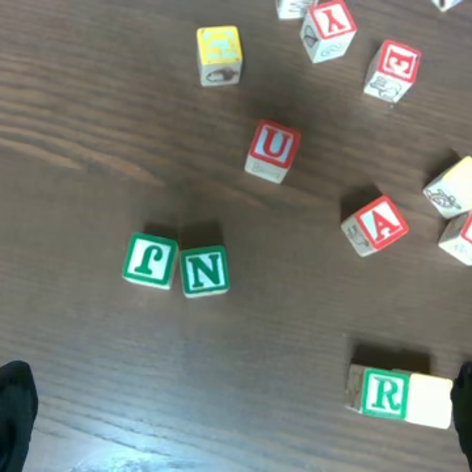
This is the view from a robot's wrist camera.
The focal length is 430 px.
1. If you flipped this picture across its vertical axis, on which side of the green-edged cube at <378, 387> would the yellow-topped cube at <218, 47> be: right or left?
right
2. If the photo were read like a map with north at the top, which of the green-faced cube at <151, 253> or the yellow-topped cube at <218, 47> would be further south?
the green-faced cube
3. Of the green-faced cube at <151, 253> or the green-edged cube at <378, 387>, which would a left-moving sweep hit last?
the green-faced cube
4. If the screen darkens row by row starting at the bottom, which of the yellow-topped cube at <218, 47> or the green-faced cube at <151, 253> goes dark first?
the green-faced cube
